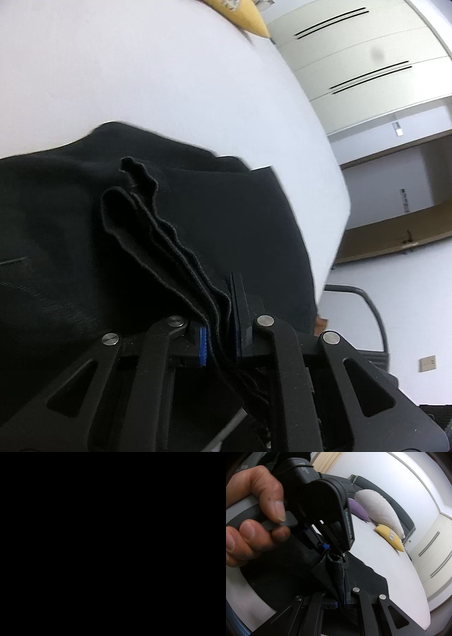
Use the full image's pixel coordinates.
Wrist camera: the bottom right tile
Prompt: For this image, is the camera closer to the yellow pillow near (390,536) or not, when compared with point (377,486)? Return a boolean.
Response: true

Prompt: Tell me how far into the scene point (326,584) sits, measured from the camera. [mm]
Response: about 77 mm

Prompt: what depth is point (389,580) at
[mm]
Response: about 339 mm

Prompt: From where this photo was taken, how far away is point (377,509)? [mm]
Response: about 1137 mm

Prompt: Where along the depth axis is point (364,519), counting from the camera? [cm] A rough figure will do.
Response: about 90 cm

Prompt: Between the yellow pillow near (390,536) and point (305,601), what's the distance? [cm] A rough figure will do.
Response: about 101 cm

